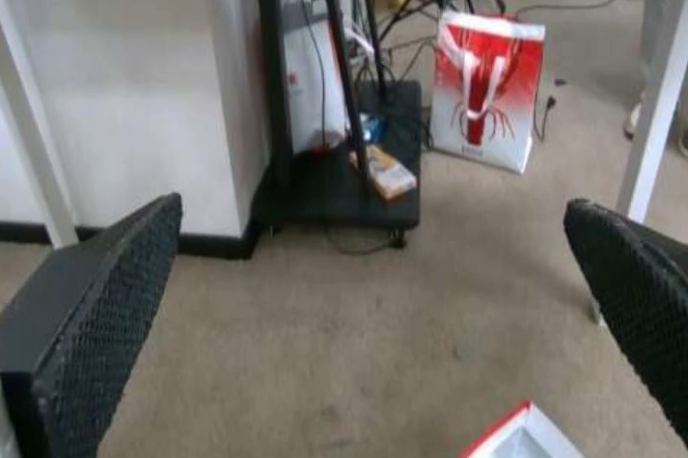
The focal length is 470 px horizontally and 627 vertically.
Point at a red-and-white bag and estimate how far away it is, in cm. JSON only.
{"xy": [484, 91], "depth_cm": 128.4}
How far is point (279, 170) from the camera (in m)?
1.155
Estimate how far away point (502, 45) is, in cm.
124.2
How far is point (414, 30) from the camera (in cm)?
225.2
